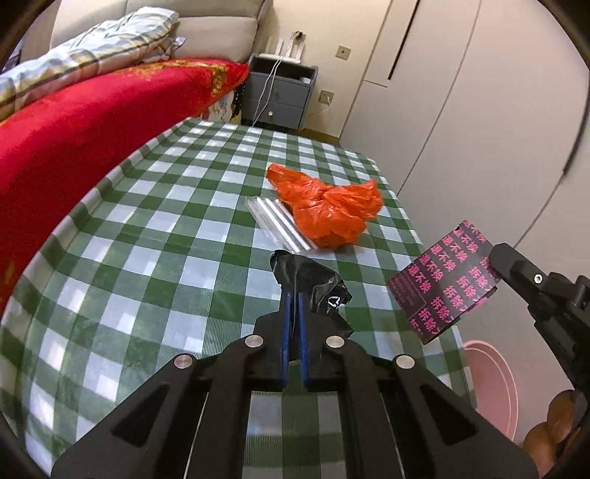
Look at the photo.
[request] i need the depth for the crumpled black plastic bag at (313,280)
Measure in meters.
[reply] Roughly 0.146 meters.
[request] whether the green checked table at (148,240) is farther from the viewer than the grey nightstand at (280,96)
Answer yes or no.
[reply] No.
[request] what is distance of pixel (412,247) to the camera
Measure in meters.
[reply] Roughly 0.306 meters.
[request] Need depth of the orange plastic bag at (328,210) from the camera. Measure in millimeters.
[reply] Roughly 226 millimeters.
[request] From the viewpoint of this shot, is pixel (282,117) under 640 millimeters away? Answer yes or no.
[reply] No.
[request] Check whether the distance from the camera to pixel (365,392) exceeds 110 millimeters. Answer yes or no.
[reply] No.
